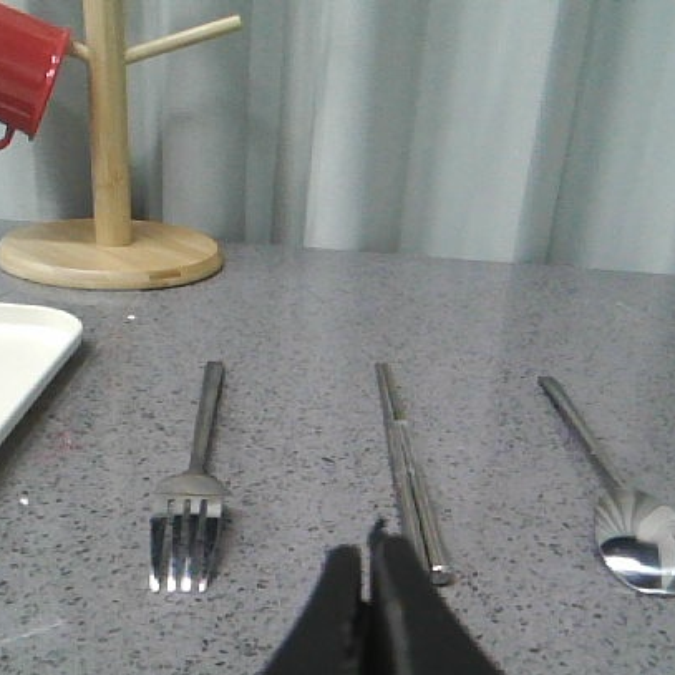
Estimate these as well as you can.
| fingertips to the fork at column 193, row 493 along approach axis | 161 mm |
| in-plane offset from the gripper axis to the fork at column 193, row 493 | left 62 mm, down 70 mm |
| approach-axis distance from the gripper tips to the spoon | 159 mm |
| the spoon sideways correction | right 101 mm |
